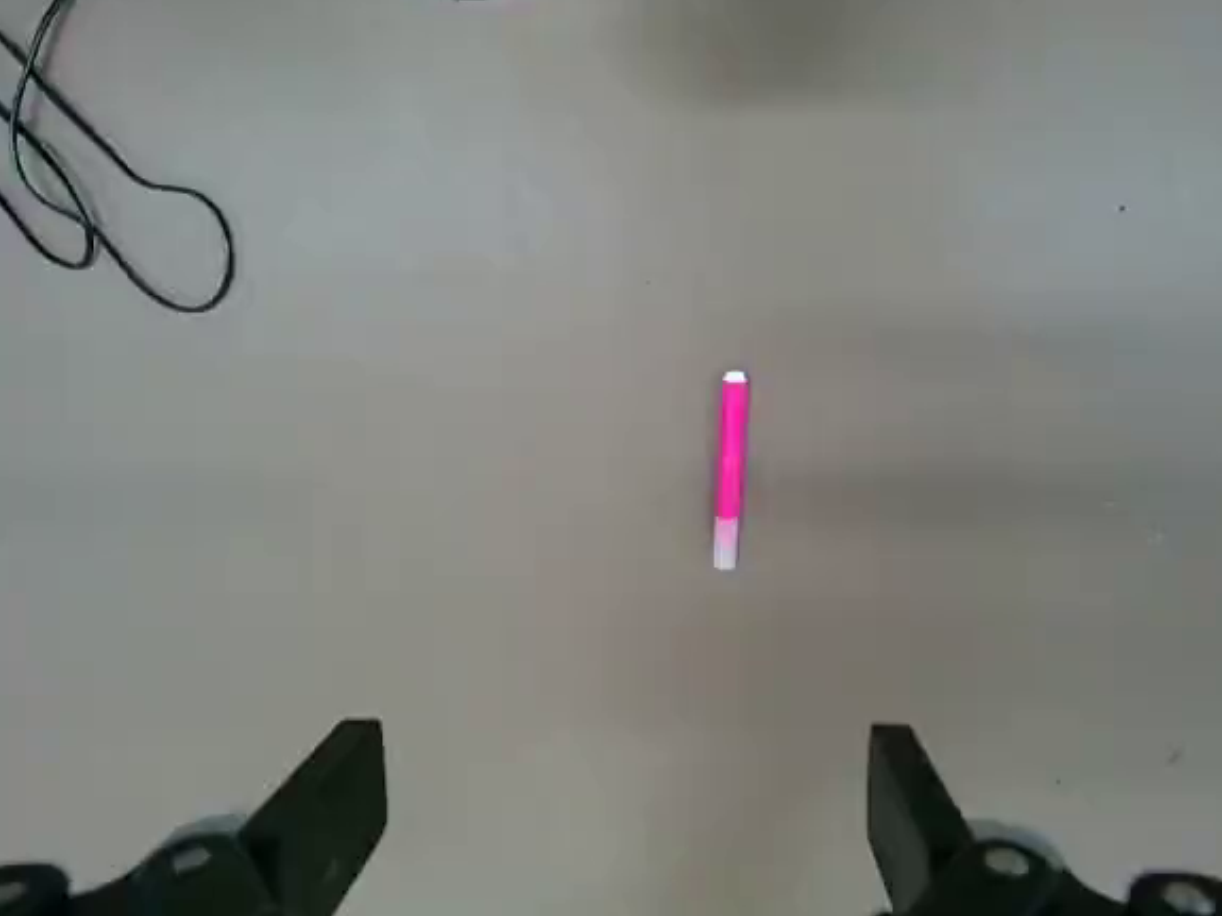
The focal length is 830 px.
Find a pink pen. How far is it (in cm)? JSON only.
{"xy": [730, 468], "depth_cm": 54.2}
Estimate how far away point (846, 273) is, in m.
0.521
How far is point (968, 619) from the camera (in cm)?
57.7
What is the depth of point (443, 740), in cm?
60.1
